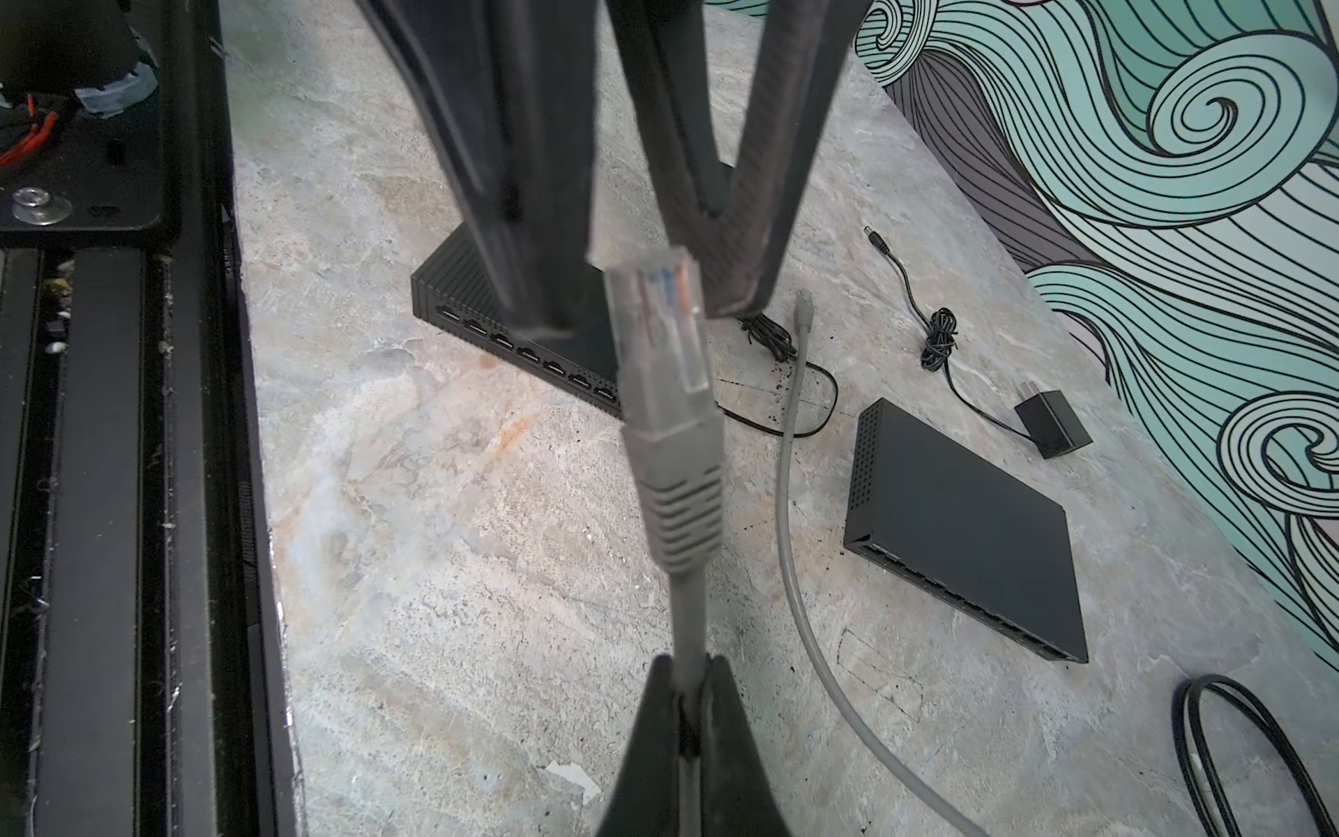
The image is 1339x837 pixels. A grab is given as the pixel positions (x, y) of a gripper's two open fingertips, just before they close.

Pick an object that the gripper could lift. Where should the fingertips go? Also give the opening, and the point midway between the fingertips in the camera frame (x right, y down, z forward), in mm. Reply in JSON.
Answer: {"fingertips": [[908, 323], [958, 360]], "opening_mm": 54, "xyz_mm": [213, -56, 412]}

